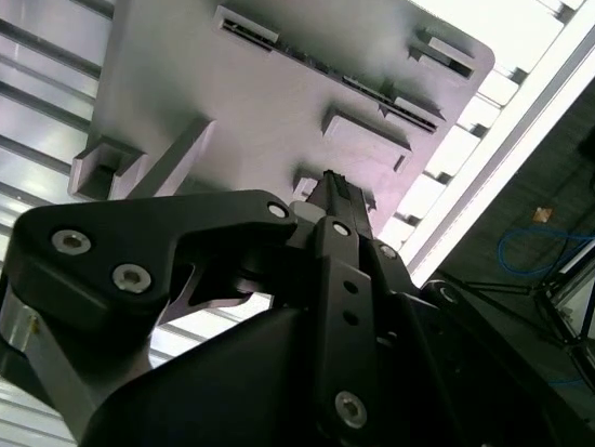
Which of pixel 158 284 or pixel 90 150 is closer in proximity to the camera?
pixel 158 284

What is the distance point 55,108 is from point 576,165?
4.024ft

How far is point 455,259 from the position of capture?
51.17 inches

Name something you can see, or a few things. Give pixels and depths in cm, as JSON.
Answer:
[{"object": "dark strip", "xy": [338, 77], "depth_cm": 25.6}]

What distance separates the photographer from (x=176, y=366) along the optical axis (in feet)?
0.22

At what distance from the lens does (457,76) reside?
23.9 centimetres

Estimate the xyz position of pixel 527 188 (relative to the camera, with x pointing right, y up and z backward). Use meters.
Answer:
(0.634, 0.096, -1.166)

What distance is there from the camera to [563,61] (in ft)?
0.85

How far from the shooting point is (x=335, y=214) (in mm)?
143

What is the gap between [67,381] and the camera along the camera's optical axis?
7.1cm

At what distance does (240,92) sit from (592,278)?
1253mm

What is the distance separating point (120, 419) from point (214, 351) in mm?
20

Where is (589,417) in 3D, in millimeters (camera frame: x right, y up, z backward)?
(1179, -783, -1687)

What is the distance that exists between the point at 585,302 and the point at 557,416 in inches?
53.99

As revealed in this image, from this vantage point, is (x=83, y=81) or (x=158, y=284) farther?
(x=83, y=81)

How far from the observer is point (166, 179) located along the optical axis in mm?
210

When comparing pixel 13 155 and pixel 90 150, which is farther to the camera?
pixel 13 155

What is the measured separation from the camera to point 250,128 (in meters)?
0.28
